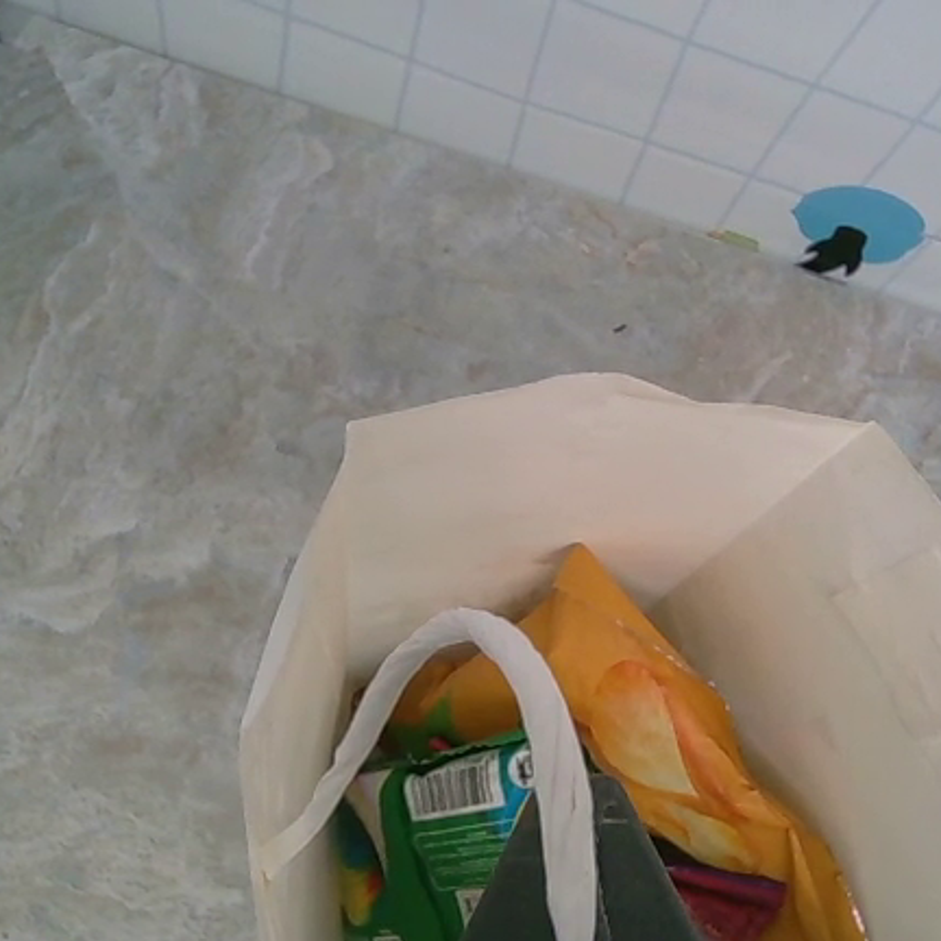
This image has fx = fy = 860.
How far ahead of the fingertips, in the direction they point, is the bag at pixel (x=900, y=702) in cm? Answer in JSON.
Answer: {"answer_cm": 8.7}
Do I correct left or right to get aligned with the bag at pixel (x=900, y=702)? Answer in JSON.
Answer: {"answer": "right"}
